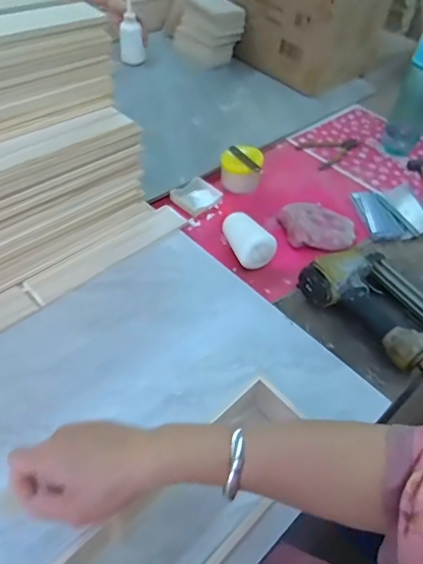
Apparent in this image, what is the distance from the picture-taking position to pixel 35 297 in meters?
0.64

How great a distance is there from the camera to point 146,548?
46.7 cm

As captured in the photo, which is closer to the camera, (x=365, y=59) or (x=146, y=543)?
(x=146, y=543)

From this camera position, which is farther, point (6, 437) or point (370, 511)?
point (6, 437)

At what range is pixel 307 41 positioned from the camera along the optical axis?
1059mm

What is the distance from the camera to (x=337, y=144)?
1.00 m

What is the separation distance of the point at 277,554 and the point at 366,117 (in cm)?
96.6

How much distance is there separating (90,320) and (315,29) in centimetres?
86.9

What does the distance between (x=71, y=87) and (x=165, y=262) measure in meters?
0.28

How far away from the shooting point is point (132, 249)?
2.359ft

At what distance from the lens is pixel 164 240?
743 millimetres

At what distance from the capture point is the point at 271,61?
3.828 feet

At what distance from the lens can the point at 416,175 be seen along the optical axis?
932 mm

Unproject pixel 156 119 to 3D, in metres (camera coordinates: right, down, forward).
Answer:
(-0.126, -0.372, 1.015)

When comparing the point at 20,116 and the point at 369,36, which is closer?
the point at 20,116

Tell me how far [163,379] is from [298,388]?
17.0 cm

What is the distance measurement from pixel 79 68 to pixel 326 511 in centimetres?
58.0

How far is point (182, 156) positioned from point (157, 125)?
110mm

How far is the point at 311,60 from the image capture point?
1092 millimetres

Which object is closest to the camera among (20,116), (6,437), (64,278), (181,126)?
(6,437)

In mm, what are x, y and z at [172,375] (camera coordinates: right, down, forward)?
(-48, 117, 573)

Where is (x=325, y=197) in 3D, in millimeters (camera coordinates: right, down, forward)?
(222, -166, 865)

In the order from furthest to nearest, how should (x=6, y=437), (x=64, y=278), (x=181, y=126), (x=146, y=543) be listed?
(x=181, y=126)
(x=64, y=278)
(x=6, y=437)
(x=146, y=543)
